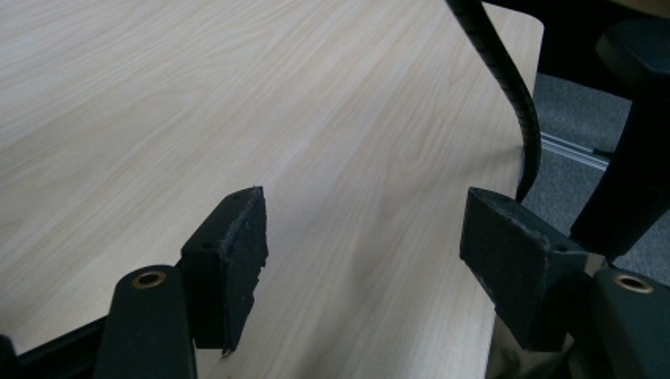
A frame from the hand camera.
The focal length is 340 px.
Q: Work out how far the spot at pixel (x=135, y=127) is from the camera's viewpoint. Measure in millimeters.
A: 226
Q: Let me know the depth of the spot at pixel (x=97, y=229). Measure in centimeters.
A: 17.7
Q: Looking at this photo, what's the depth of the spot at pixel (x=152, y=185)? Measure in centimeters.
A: 19.8
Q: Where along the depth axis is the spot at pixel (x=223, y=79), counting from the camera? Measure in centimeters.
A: 26.6
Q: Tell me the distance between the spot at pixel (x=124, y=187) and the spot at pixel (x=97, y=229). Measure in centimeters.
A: 2.9
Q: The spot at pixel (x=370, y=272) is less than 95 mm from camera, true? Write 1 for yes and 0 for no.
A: 0
